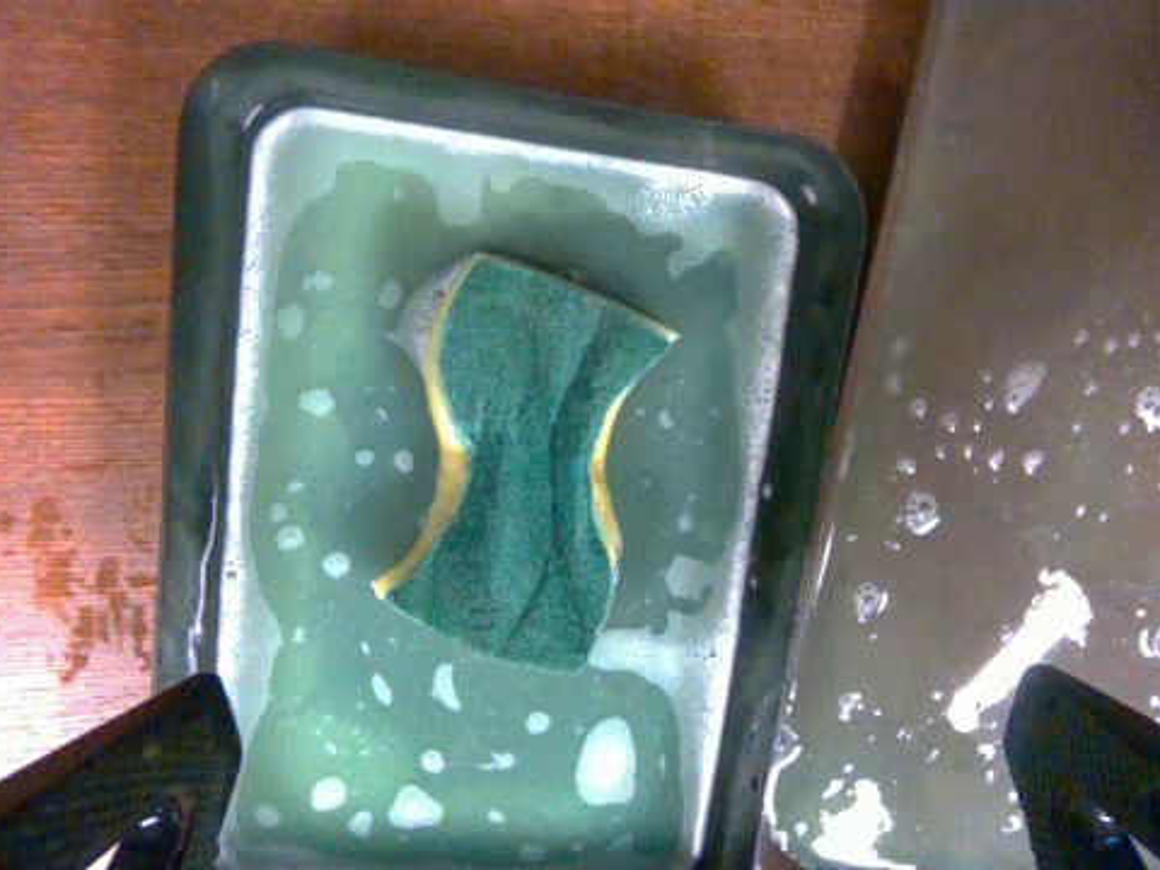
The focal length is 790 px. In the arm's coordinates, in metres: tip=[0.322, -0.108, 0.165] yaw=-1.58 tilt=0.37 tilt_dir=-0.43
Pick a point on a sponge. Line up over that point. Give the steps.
Sponge: at (532, 351)
Where the gripper would land: (554, 490)
Error right in the image ~ -0.006 m
Error up in the image ~ 0.042 m
Image right, in the arm's axes = (cos(yaw), sin(yaw)) = (cos(-1.58), sin(-1.58)) = (-0.009, -1.000)
Image up, in the arm's axes = (-sin(yaw), cos(yaw)) = (1.000, -0.009)
Move = error right * image right + error up * image up = -0.006 * (-0.009, -1.000) + 0.042 * (1.000, -0.009) = (0.042, 0.006) m
Target = tip + move = (0.322, -0.108) + (0.042, 0.006) = (0.364, -0.102) m
Distance to move = sqrt(0.042**2 + 0.006**2) = 0.042 m
Lined up before moving (within 0.02 m)? 0.042 >= 0.02, so no
